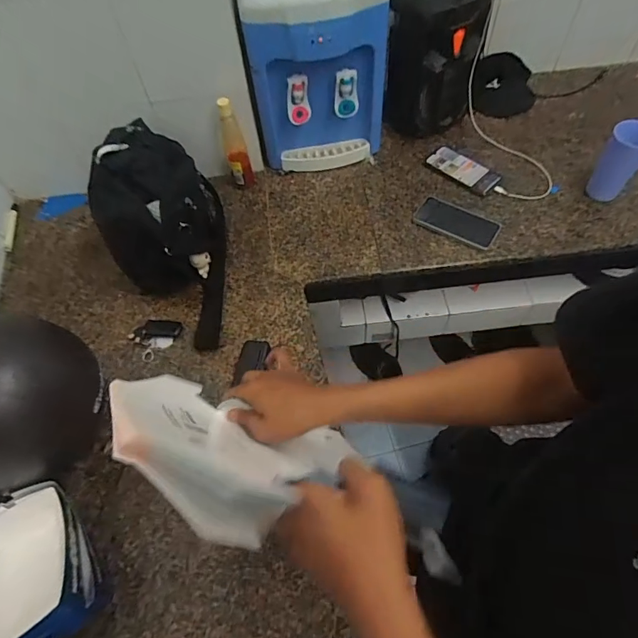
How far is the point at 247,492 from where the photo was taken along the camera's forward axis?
315 mm

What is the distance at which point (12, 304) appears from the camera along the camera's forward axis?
2.883ft

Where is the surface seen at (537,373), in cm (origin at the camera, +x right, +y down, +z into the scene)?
(21.5, 5.4, 42.8)

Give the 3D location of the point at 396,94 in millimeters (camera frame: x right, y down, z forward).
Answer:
(171, -495, 961)

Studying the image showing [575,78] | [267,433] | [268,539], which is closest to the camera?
[268,539]

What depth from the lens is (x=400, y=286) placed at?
2.973 ft

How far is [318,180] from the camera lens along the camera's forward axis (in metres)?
1.003

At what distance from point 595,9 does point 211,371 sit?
1186 millimetres

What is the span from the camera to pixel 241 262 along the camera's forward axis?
0.895 meters

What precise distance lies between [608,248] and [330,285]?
54.7 centimetres

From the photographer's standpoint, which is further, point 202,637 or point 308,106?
point 308,106

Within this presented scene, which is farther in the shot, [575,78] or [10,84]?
[575,78]

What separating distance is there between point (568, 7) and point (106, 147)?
1.060m

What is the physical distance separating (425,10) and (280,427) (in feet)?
2.748

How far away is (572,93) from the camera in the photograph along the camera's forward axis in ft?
3.535

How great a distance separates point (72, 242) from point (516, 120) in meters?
1.072

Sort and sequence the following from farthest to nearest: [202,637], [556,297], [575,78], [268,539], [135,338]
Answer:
[575,78], [556,297], [135,338], [202,637], [268,539]

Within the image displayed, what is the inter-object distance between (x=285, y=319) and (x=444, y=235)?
37.1 centimetres

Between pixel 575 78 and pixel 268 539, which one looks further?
pixel 575 78

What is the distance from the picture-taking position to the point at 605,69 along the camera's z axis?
1112 millimetres

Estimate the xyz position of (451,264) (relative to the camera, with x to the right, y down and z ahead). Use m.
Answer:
(0.262, -0.107, 0.860)

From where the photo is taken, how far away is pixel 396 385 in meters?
0.457

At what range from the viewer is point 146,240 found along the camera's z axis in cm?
75.5
